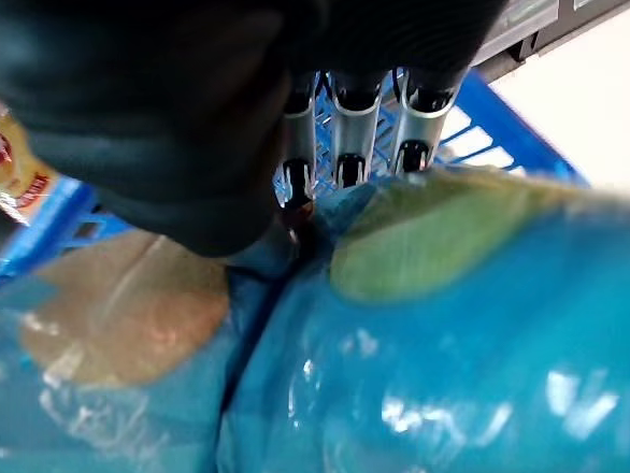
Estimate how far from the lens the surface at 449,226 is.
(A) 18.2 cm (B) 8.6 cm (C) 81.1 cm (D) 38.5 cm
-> B
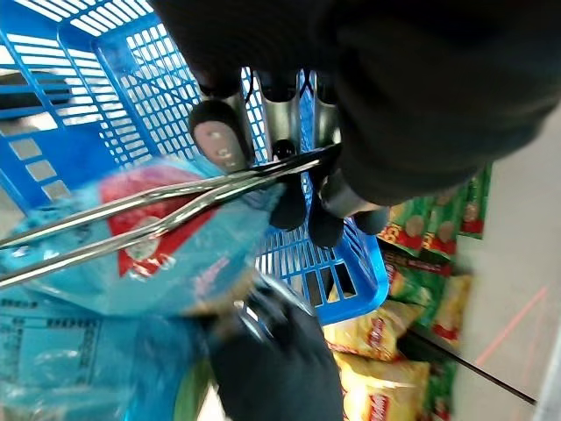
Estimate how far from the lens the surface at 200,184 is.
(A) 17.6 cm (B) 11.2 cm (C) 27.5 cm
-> B
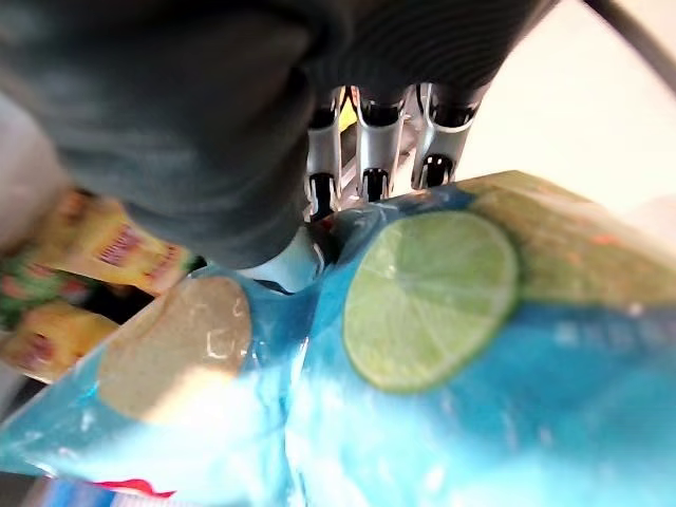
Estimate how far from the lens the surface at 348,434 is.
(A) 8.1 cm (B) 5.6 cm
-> A
